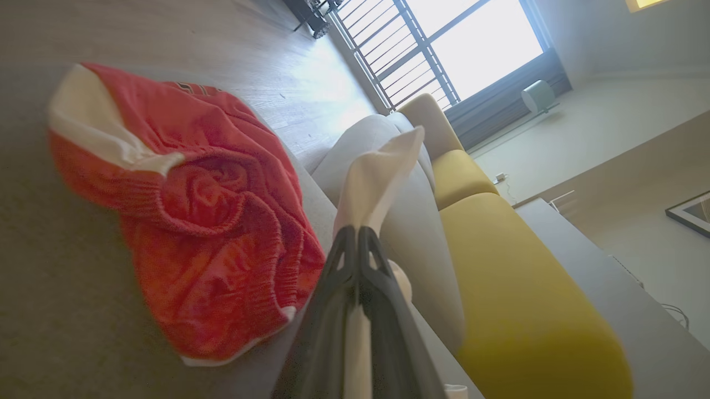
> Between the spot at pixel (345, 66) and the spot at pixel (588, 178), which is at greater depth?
the spot at pixel (345, 66)
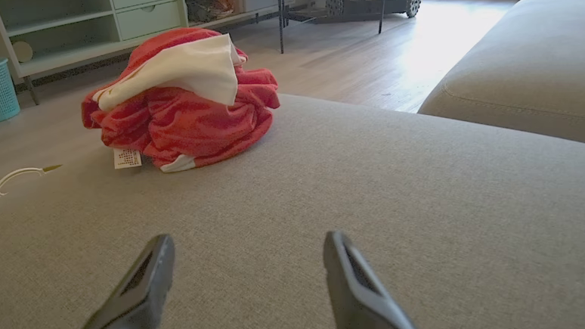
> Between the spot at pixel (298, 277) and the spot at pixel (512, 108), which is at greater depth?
the spot at pixel (512, 108)
